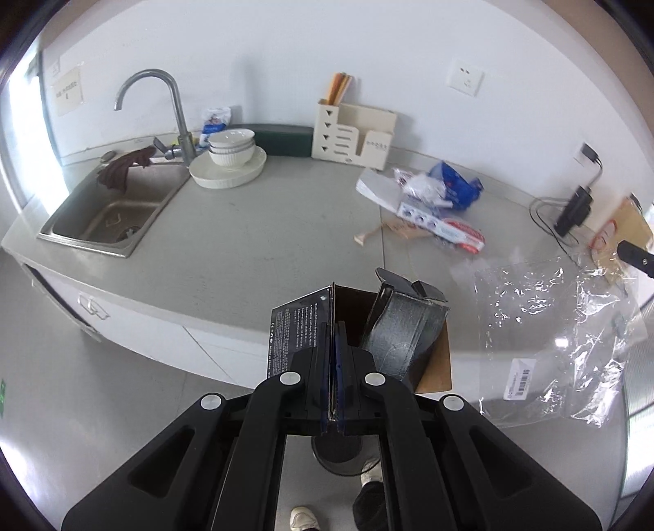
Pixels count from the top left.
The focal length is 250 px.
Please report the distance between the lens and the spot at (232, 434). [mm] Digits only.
64

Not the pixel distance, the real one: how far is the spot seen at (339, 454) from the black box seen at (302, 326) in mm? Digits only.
957

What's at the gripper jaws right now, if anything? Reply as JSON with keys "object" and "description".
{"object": "box", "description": "open cardboard box, black outside with white printed text, brown inside"}

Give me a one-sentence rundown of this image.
A wide-angle view over a black gripper at an open box, in front of a grey kitchen counter with a sink, stacked white dishes, a utensil holder and assorted plastic packaging.

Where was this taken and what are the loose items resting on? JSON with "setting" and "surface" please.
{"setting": "kitchen area", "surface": "grey countertop"}

